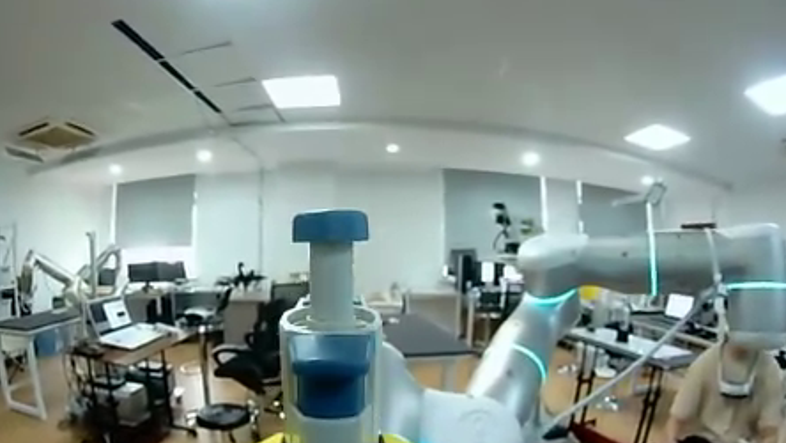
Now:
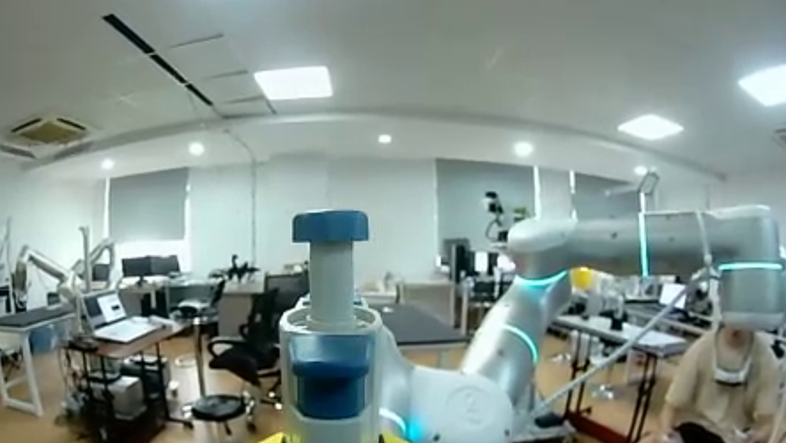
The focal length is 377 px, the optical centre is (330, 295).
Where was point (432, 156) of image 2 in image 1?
[439, 166]
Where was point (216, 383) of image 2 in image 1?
[221, 392]
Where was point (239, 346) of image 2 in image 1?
[244, 354]
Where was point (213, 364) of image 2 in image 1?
[218, 372]
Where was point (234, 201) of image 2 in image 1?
[241, 208]
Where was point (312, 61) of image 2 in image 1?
[320, 70]
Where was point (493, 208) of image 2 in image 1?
[500, 219]
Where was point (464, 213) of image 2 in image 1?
[471, 223]
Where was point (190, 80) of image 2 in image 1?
[198, 87]
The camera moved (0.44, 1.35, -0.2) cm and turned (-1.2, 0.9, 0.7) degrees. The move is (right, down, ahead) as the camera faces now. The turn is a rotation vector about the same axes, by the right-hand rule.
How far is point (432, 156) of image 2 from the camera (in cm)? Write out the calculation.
In image 1: (439, 166)
Lens distortion: too large to triangulate
Depth by eye ≈ 508.3 cm
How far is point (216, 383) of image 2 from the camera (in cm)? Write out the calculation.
In image 1: (221, 392)
Lens distortion: small
Corrected for the turn = (221, 392) rotated by (1.2, -0.9, -0.7) degrees = (216, 385)
Parallax in y = 385 - 383 = 2 px, too small to triangulate
Depth by eye ≈ 319.3 cm
